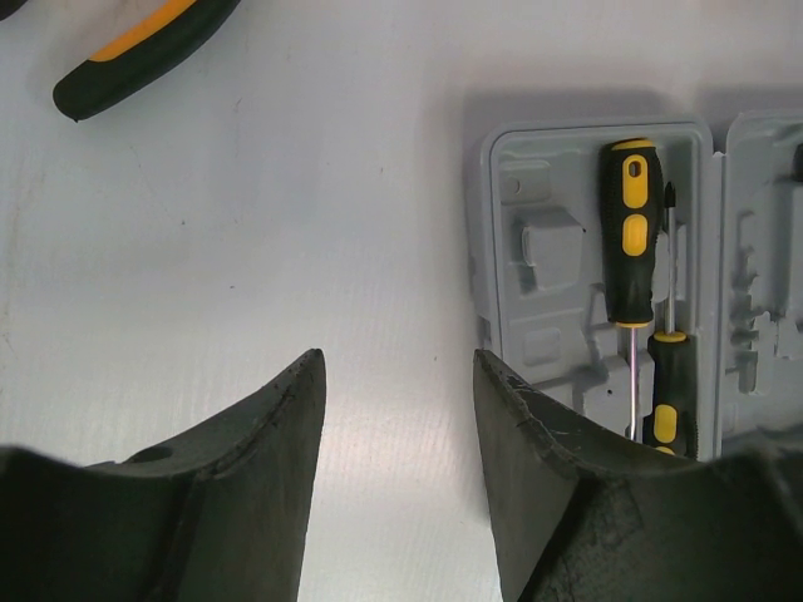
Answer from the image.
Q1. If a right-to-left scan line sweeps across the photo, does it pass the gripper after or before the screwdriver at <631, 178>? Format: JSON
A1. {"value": "after"}

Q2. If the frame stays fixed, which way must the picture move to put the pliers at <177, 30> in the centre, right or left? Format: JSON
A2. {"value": "right"}

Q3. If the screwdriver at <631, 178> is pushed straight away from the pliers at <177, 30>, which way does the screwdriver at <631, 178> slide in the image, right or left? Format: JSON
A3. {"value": "right"}

